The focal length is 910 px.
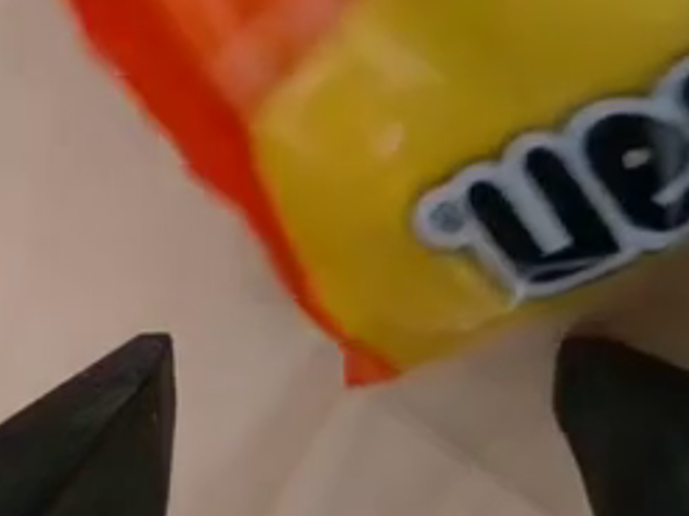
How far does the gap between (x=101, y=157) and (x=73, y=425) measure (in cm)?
4.3

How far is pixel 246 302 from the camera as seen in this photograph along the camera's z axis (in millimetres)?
113

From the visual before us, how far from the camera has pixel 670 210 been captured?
68 mm

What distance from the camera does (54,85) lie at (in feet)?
0.359

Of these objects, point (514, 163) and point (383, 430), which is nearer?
point (514, 163)

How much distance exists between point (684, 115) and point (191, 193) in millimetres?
63

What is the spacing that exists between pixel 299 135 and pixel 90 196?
5.2 cm

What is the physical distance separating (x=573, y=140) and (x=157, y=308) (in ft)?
0.219

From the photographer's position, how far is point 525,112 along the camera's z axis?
6.6 cm

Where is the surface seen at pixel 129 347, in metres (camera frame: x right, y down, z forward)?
(-0.024, 0.010, 0.100)

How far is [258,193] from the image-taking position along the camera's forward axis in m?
0.075

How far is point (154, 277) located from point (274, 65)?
5.3 cm

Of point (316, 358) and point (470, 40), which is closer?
point (470, 40)

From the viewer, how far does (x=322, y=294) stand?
7.8 cm

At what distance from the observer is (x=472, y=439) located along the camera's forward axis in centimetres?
11.1

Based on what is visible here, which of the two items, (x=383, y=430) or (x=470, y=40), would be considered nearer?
(x=470, y=40)

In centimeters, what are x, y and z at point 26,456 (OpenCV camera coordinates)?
(-2.6, 1.6, 7.2)

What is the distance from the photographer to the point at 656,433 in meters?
0.088

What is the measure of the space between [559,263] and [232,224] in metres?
0.049

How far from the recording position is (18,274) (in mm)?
121

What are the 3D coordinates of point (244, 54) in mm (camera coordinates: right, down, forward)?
(-8, -16, 69)
